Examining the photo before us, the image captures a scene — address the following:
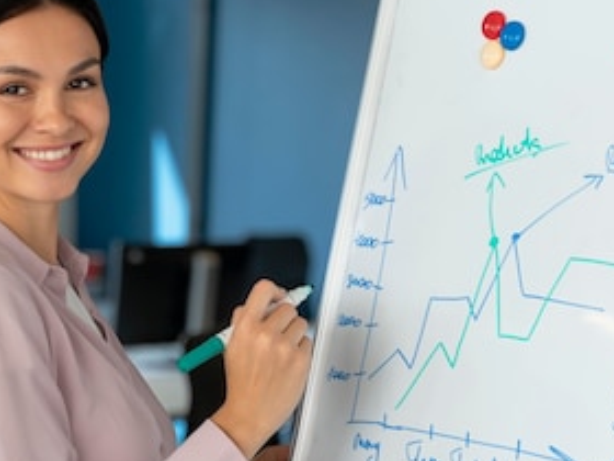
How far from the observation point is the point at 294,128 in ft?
27.1

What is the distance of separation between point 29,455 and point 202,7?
6.89 metres

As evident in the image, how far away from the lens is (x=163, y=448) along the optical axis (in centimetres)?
192

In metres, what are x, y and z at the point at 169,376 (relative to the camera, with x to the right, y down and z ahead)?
(-0.40, 0.42, 5.32)

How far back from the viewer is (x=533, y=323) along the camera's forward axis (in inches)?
74.5

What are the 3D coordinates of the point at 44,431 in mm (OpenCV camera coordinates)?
(-247, 189, 1734)

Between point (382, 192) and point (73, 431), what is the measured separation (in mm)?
460

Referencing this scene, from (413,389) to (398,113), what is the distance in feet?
1.03

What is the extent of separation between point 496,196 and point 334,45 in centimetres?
622

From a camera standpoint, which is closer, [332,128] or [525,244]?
[525,244]

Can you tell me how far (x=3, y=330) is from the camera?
1.74 m

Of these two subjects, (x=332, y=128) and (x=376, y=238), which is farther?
(x=332, y=128)

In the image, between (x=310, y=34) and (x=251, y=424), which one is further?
(x=310, y=34)

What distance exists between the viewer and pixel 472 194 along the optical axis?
1.98 meters

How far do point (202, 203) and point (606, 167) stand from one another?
6764mm

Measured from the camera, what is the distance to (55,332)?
5.98ft

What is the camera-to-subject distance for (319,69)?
26.8ft

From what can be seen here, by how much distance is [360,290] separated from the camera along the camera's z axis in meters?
2.04

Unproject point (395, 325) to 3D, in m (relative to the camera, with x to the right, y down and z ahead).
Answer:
(0.10, 0.10, 2.00)

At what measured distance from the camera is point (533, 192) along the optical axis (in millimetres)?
1921

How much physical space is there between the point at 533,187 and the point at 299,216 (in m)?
6.38
